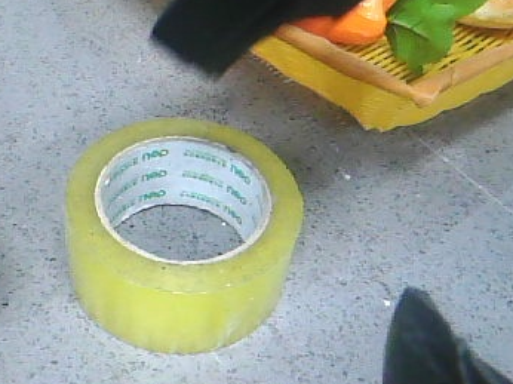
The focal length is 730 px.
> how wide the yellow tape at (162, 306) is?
approximately 10.2 cm
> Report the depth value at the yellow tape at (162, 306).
approximately 30.5 cm
